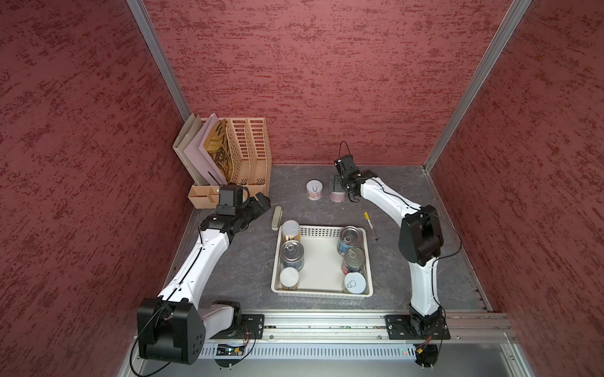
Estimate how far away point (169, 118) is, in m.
0.914
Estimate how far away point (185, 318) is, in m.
0.388
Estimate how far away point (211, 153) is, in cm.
94.5
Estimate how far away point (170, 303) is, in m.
0.409
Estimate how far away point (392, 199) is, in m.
0.607
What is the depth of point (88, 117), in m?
0.578
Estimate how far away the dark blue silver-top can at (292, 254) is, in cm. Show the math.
Actual size ≈ 8.8 cm
Endpoints: (292, 241), (292, 266)
Apparent size = 266 − 241 = 25 px
Focal length ≈ 230 px
Distance from the camera = focal length × actual size / apparent size = 230 × 8.8 / 25 = 81.0 cm
